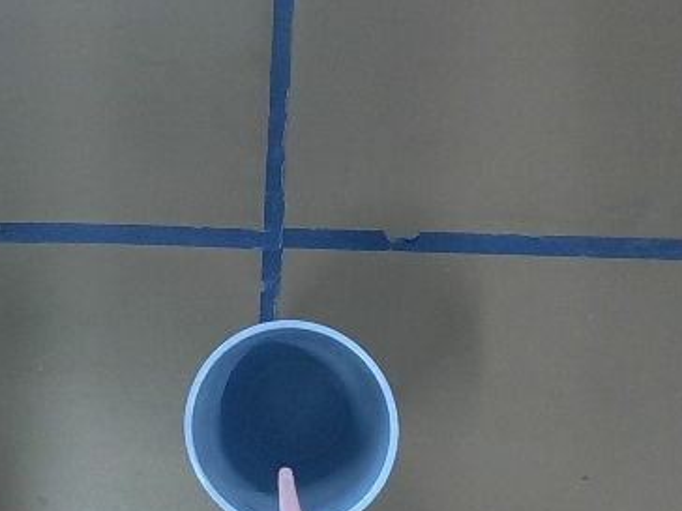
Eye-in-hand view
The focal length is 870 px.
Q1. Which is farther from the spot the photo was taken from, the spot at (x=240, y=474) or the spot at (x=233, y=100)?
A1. The spot at (x=233, y=100)

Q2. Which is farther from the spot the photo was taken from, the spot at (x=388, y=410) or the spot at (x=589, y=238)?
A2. The spot at (x=589, y=238)

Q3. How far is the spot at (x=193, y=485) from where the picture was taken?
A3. ~0.418 metres

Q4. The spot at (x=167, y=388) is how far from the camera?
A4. ~0.422 metres

